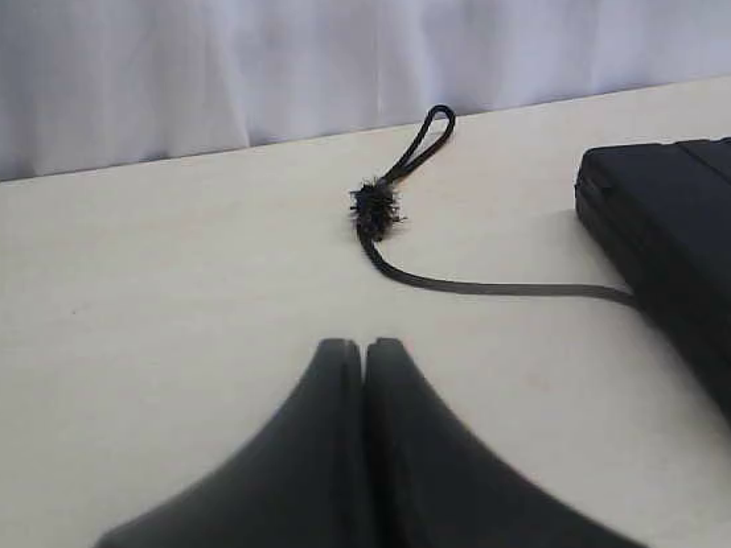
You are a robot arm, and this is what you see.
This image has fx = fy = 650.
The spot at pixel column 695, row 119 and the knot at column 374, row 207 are 0.37 metres apart.
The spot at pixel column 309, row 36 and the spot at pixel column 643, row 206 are 0.36 metres apart.
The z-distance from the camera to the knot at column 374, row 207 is 0.52 metres.
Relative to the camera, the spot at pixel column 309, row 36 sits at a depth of 0.61 metres.
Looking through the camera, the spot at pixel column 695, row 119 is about 0.66 metres away.
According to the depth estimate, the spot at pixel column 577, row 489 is 0.32 metres from the camera.
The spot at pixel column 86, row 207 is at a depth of 0.58 metres.
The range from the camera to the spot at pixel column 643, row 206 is 0.40 metres.
